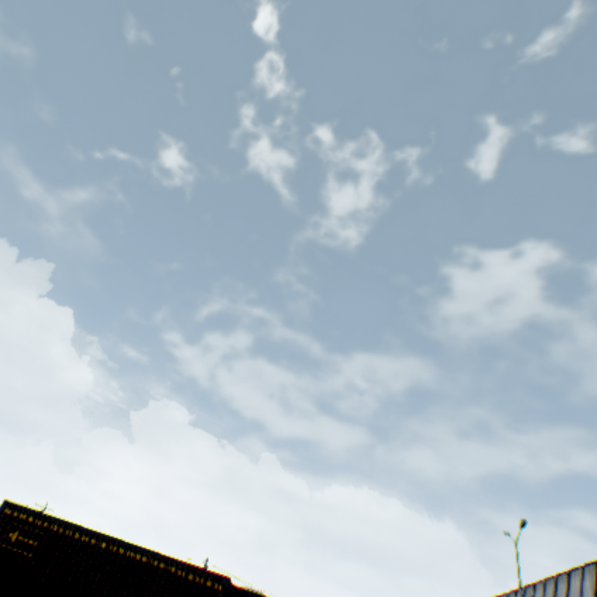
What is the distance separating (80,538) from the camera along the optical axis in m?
21.8

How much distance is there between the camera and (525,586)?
31.6 m

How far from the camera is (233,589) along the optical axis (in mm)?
23398

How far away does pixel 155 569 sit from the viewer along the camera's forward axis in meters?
21.4

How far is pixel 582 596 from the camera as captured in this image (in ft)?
82.0

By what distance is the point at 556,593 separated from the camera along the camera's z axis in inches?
1083
